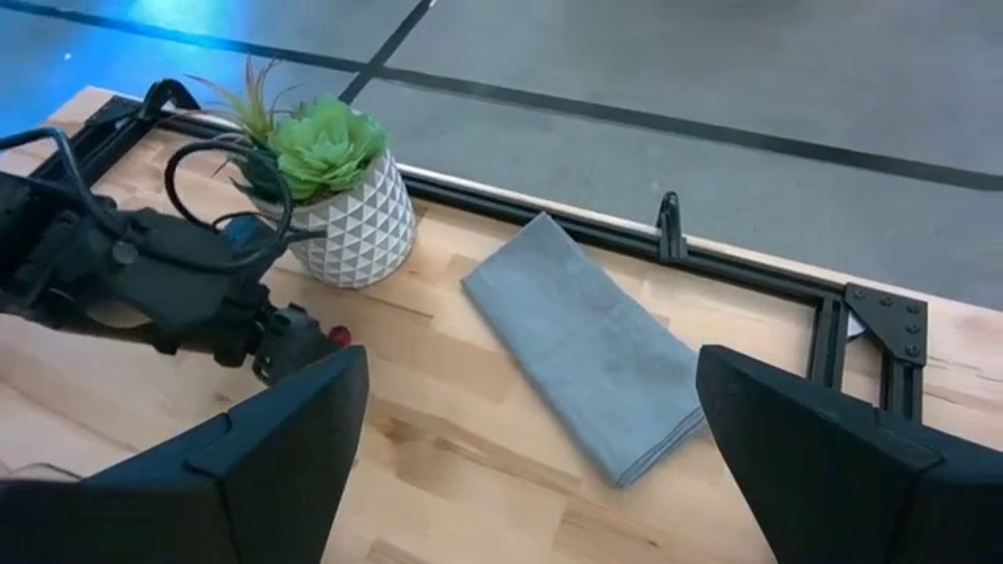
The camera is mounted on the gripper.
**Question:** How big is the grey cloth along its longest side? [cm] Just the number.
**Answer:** 23.7

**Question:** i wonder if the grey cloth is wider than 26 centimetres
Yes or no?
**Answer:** no

